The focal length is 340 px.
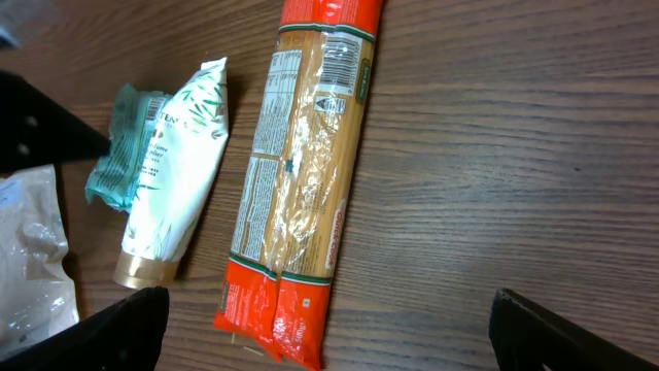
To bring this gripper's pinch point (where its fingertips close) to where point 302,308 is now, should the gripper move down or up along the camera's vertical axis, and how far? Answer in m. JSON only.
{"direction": "down", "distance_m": 0.052}

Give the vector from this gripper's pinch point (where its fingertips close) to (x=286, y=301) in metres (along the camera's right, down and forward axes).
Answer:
(-0.027, 0.047, 0.138)

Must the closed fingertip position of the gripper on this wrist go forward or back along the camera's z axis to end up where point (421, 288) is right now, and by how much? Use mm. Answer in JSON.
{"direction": "forward", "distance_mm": 134}

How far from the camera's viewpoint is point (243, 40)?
12.73 inches

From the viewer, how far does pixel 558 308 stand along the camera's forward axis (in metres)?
0.198

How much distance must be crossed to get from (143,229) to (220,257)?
67 millimetres

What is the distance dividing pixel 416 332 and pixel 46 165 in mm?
295

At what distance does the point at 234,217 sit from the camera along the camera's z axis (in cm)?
29.7

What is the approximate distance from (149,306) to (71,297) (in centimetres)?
35.9

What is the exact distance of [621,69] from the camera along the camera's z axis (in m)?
0.204

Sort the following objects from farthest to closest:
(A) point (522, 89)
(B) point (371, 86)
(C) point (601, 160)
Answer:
(B) point (371, 86)
(A) point (522, 89)
(C) point (601, 160)

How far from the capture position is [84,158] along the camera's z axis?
276 millimetres

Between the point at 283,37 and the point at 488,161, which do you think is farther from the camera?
the point at 283,37

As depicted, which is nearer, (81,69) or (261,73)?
(261,73)

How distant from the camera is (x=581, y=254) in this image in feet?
0.649

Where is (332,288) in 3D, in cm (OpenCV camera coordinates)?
(0.4, 7.9, 25.3)

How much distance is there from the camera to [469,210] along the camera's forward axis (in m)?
0.225

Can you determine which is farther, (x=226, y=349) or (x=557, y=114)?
(x=226, y=349)

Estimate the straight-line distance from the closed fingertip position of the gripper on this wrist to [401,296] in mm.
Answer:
155

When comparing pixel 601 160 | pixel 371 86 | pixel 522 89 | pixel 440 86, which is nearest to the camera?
pixel 601 160

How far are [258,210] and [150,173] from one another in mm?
109

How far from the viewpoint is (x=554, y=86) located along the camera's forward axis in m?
0.216

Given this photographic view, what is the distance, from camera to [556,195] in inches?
8.15

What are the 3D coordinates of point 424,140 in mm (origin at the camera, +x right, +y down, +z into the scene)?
(72, -31, 243)

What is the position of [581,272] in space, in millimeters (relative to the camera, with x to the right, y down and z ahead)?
(152, 53, 196)

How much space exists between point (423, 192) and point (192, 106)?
20.4cm

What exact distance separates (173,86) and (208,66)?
7.7cm
